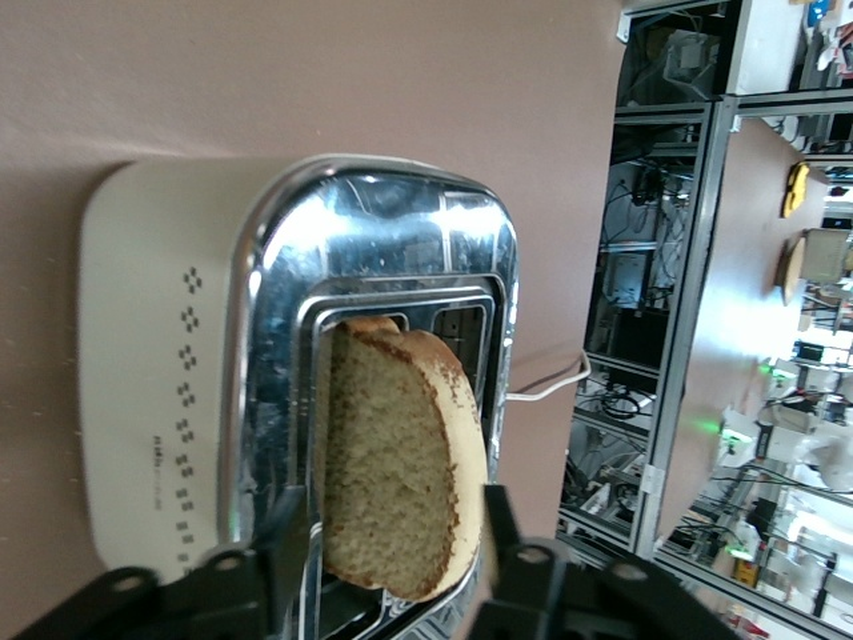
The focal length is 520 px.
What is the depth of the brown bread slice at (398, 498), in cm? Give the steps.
True span ≈ 9.7 cm
Endpoints: (391, 593), (413, 330)
Apparent span = √((413 - 391)² + (593 - 330)²) = 264 px
Depth = focal length × true span / apparent span = 520 × 9.7 / 264 = 19.1 cm
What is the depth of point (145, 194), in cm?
20.6
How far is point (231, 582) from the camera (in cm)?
10.7
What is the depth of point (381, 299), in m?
0.18
